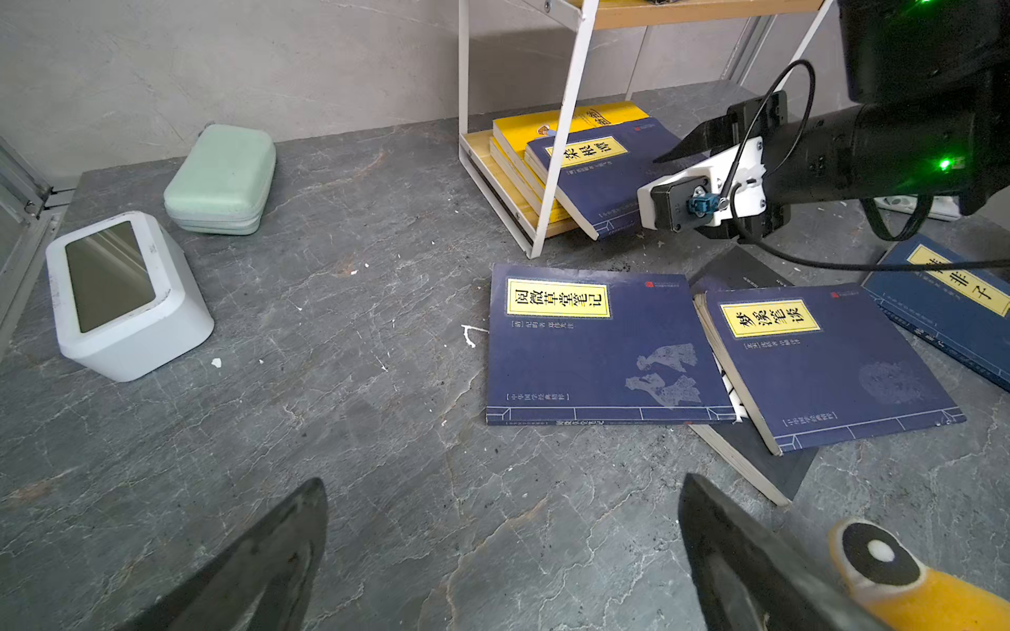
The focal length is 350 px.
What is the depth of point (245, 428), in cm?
25.9
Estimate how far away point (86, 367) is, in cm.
27.9
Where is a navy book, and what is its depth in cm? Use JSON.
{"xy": [601, 353], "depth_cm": 30.2}
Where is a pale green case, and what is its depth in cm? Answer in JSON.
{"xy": [219, 187], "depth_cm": 35.2}
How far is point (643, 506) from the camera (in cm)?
24.9
